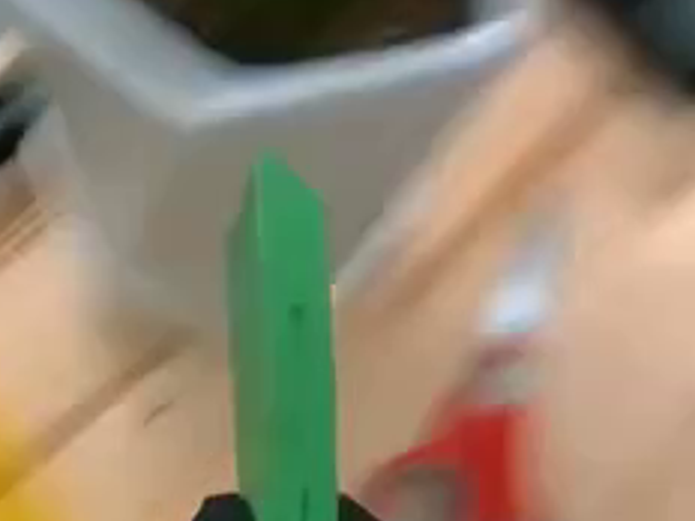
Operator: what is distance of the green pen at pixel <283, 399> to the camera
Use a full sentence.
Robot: From the viewpoint of this photo, the green pen at pixel <283, 399> is 9.3 centimeters away.
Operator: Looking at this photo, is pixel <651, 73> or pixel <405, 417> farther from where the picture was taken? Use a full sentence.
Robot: Out of pixel <651, 73> and pixel <405, 417>, the one further from the camera is pixel <651, 73>.
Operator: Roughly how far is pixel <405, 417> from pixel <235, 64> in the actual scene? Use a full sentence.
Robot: distance from pixel <405, 417> to pixel <235, 64> is roughly 14.1 centimeters
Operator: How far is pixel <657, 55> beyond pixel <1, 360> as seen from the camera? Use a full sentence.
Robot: Pixel <657, 55> sits deeper in the scene than pixel <1, 360>, by 13.2 centimeters.
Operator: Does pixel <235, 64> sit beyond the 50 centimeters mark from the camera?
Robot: No.
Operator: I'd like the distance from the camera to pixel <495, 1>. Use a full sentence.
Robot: Pixel <495, 1> has a depth from the camera of 24.6 centimeters.
